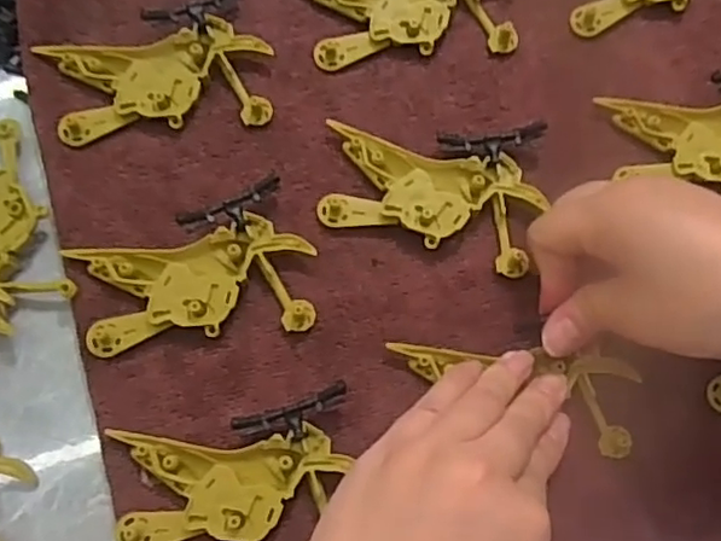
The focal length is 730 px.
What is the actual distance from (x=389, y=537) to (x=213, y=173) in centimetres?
18.8

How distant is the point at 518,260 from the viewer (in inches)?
12.86

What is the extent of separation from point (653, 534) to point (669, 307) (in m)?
0.113

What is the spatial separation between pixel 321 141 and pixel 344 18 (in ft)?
0.213

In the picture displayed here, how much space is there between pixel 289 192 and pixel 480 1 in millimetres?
135

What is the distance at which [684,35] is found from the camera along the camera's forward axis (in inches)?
14.64

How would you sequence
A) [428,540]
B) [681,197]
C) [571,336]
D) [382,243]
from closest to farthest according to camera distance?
[428,540] < [681,197] < [571,336] < [382,243]

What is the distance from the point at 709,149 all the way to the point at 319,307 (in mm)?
198

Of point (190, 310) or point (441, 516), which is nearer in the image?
point (441, 516)

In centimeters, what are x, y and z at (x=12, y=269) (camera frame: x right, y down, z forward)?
(-15.7, 0.0, 33.4)

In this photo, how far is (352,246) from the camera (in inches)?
13.24

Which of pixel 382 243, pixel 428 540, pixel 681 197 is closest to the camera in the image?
pixel 428 540

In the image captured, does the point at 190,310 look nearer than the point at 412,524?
No

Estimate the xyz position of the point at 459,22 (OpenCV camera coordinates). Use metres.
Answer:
(0.049, -0.123, 0.367)

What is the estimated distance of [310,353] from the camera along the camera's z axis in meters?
0.323

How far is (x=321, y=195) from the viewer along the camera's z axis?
0.345m

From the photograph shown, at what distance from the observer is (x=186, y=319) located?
12.54 inches

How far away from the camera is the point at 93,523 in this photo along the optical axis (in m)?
0.309

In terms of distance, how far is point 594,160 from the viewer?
349 millimetres

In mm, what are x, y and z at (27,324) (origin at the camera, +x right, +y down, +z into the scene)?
(-150, 24, 330)

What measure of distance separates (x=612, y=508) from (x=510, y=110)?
0.625 feet

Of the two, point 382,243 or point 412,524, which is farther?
point 382,243

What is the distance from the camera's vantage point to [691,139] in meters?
0.346
